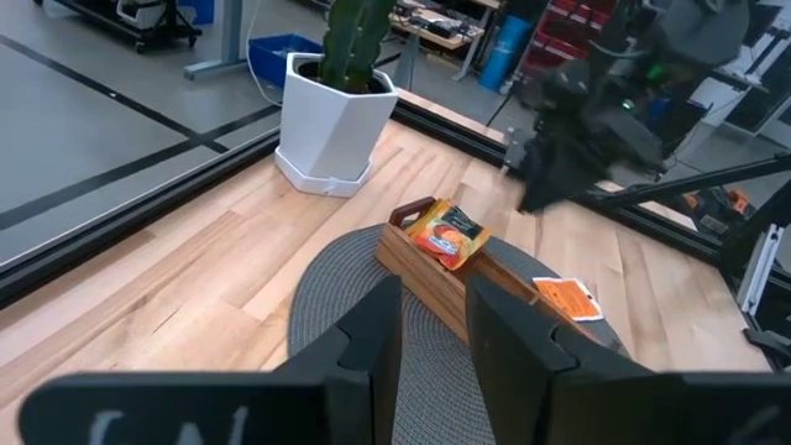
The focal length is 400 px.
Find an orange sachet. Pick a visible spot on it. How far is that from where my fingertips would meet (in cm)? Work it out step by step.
Where the fingertips would meet: at (435, 296), depth: about 11.0 cm
Orange sachet: at (449, 235), depth: about 41.8 cm
Forward = object depth - fingertip depth = 41.8 - 11.0 = 30.8 cm
Right of the fingertips: about 4.2 cm
Down from the fingertips: about -0.9 cm
Straight-line distance = sqrt(forward^2 + right^2 + down^2) = sqrt(30.8^2 + 4.2^2 + (-0.9)^2) = 31.1 cm
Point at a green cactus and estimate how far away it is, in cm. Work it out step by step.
Location: (359, 20)
Opposite edges: (325, 34), (380, 48)
Size in pixels = sqrt((380 - 325)^2 + (48 - 34)^2) = 57 px
True size: about 6.1 cm
Depth = focal length * true size / size in pixels = 400 * 6.1 / 57 = 42.8 cm
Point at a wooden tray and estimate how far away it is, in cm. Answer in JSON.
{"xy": [435, 283], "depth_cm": 39.6}
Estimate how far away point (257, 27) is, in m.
3.151
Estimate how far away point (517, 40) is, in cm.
404.1
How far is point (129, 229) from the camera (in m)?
0.372
